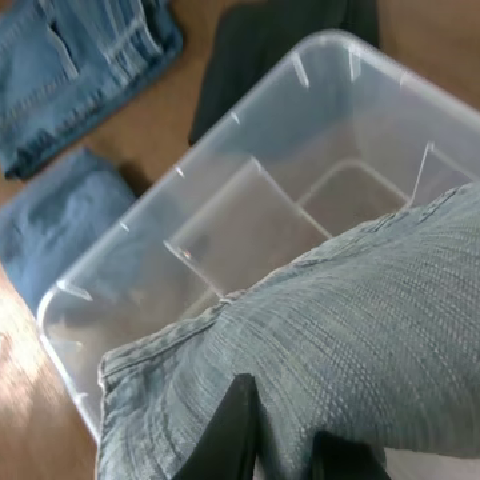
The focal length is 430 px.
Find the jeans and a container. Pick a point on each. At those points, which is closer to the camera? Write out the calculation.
Jeans: pixel (64, 55), depth ≈ 51.6 cm
Container: pixel (346, 140), depth ≈ 35.1 cm
Depths: 35.1 < 51.6
Closer: container
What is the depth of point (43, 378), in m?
0.421
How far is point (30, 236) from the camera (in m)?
0.422
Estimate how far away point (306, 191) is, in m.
0.364
